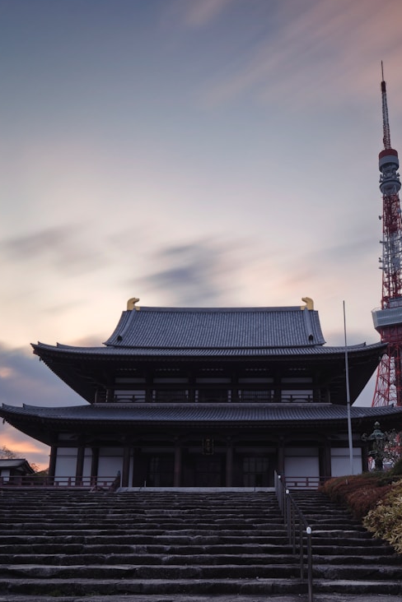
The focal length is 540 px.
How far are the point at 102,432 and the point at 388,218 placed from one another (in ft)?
140

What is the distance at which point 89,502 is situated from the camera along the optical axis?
15.9m

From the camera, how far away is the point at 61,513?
13857 mm

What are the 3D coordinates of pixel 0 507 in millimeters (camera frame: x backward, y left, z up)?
(-15307, 5703, -5904)

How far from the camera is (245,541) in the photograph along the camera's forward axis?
401 inches

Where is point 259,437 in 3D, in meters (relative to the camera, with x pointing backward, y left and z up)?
(-25.49, -2.85, -6.65)

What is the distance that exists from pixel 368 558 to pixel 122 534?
5.11 metres

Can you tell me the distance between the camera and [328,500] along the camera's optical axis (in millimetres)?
15553

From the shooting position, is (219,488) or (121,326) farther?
(121,326)

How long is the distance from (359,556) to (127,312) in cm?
2859

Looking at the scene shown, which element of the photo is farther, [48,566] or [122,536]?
[122,536]

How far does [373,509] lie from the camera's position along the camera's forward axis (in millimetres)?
11149

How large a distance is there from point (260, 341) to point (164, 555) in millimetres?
23646

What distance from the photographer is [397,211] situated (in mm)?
57694

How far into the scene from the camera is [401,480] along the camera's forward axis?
12.1m

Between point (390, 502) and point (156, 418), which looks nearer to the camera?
point (390, 502)

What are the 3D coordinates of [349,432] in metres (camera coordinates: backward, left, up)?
(-22.22, -6.37, -5.65)

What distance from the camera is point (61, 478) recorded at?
993 inches

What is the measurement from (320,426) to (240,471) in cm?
502

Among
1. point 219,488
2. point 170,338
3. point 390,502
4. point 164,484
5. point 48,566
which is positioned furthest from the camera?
point 170,338

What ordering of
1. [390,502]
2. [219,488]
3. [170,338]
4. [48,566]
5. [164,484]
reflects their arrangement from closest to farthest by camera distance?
[48,566] → [390,502] → [219,488] → [164,484] → [170,338]

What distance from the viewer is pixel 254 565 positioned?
8636mm

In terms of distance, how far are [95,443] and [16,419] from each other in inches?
150
